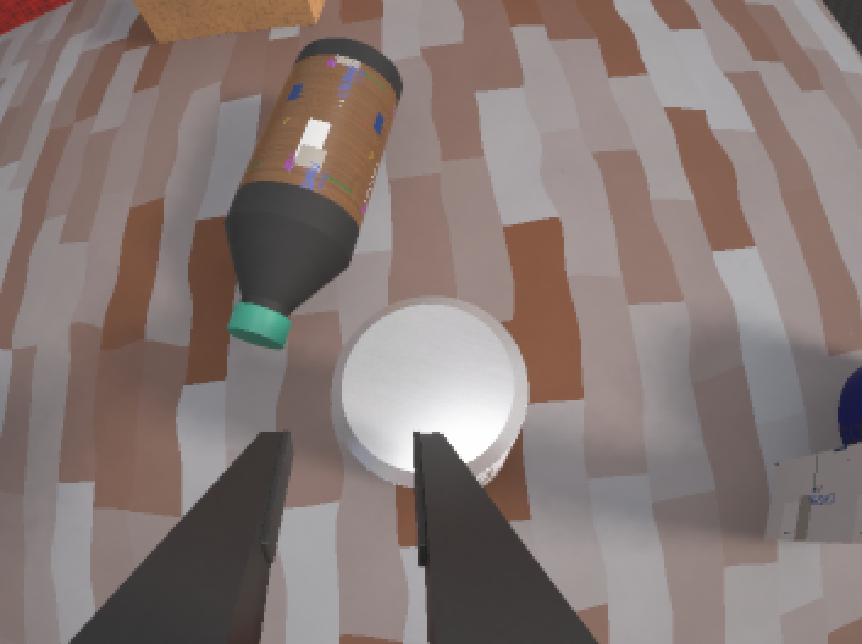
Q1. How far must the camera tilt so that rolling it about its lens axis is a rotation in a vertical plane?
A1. Roughly 70°.

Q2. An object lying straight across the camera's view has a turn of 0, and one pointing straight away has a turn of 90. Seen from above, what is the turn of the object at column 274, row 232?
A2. Roughly 78°.

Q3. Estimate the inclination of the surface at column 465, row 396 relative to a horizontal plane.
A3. Roughly 0°.

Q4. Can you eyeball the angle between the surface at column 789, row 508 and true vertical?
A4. Roughly 0°.

